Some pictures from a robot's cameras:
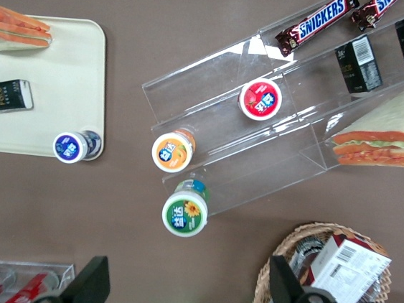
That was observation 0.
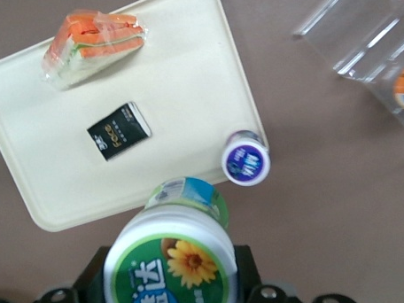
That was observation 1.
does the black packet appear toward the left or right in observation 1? Left
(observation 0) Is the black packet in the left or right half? Right
